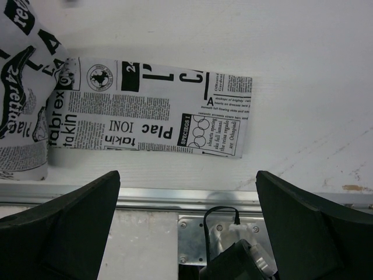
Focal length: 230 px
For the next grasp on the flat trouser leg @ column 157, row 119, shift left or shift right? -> Left.
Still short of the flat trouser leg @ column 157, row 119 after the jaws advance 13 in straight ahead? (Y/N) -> N.
